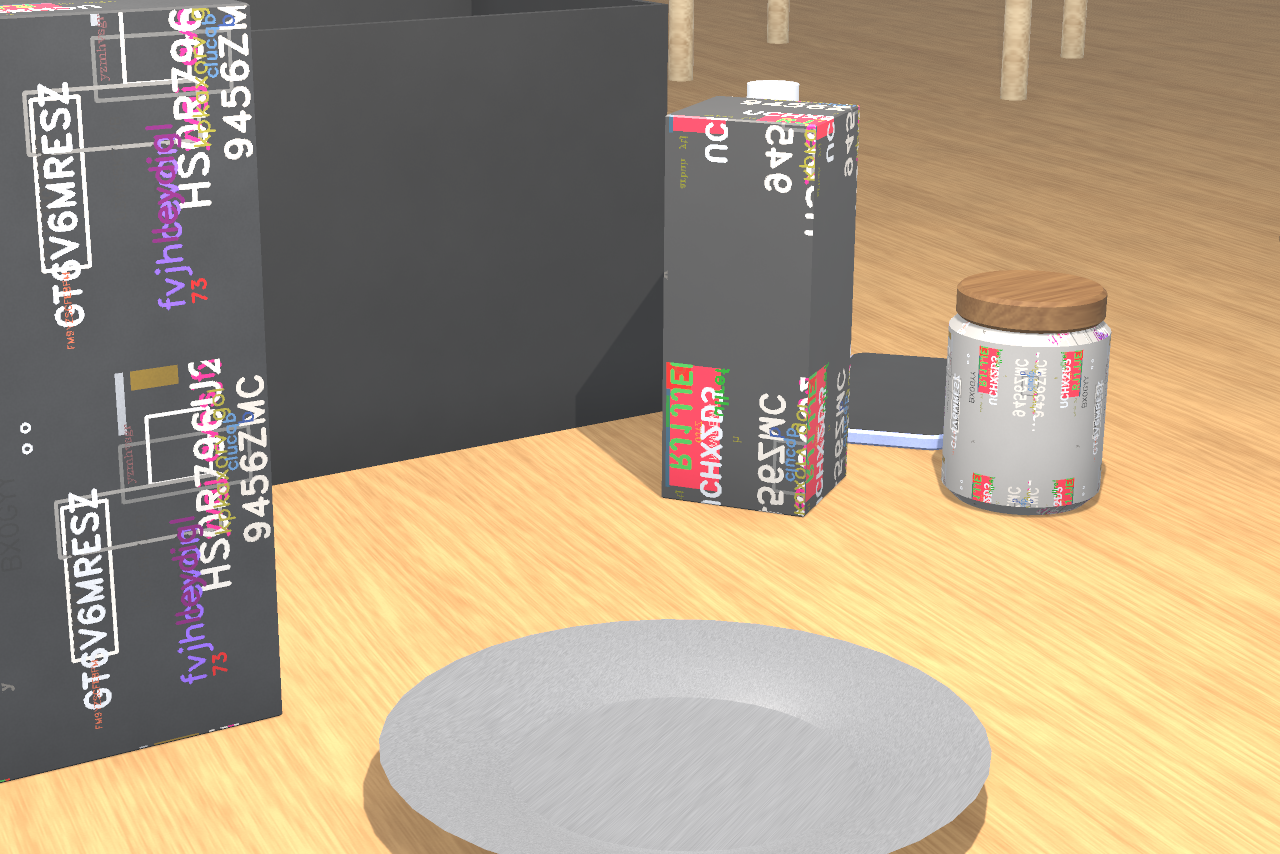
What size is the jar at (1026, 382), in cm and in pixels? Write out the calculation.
Real span: about 11.9 cm
Edge pixels: (1020, 514), (1032, 270)
Span in pixels = sqrt((1032 - 1020)^2 + (514 - 270)^2) = 244 px
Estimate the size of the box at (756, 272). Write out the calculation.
Real span: about 19.3 cm
Edge pixels: (748, 509), (763, 99)
Span in pixels = sqrt((763 - 748)^2 + (509 - 99)^2) = 410 px
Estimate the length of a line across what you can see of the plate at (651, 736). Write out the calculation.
Real span: about 20.9 cm
Edge pixels: (380, 736), (987, 736)
Span in pixels = 987 - 380 = 607 px
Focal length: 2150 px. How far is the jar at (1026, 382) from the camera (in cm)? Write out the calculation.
Depth = focal length * real span / span in pixels = 2150 * 11.9 / 244 = 104.9 cm
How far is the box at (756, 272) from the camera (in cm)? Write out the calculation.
Depth = focal length * real span / span in pixels = 2150 * 19.3 / 410 = 101.2 cm
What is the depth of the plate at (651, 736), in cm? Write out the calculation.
Depth = focal length * real span / span in pixels = 2150 * 20.9 / 607 = 74.0 cm
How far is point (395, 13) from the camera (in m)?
1.243
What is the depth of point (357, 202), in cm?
103.9
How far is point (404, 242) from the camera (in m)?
1.060
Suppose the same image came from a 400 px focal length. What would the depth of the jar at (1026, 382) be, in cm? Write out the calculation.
Depth = focal length * real span / span in pixels = 400 * 11.9 / 244 = 19.5 cm
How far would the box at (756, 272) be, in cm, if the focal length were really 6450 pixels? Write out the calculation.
Depth = focal length * real span / span in pixels = 6450 * 19.3 / 410 = 303.6 cm
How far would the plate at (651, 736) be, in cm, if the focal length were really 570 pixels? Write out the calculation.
Depth = focal length * real span / span in pixels = 570 * 20.9 / 607 = 19.6 cm
